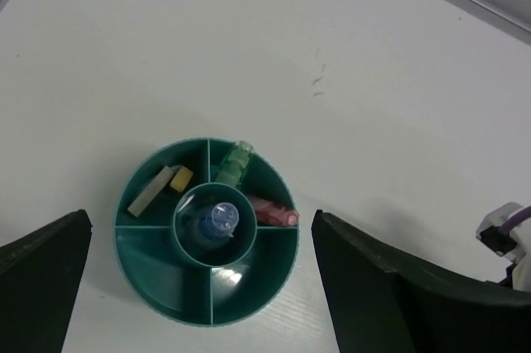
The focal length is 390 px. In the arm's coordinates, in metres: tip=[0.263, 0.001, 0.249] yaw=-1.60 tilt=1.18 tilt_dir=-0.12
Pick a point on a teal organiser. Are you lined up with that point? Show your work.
Teal organiser: pixel (146, 261)
Going straight down, the gripper lands at: (154, 262)
Offset right in the image ≈ -0.008 m
Offset up in the image ≈ 0.001 m
Image right, in the arm's axes = (cos(yaw), sin(yaw)) = (cos(-1.60), sin(-1.60)) = (-0.029, -1.000)
Image up, in the arm's axes = (-sin(yaw), cos(yaw)) = (1.000, -0.029)
Move = offset right × image right + offset up × image up = -0.008 × (-0.029, -1.000) + 0.001 × (1.000, -0.029) = (0.001, 0.008) m
Goal = tip + move = (0.263, 0.001) + (0.001, 0.008) = (0.264, 0.009) m
Distance to move = √(0.001² + 0.008²) = 0.008 m
Lined up (within 0.02 m)? 0.008 < 0.02, so yes
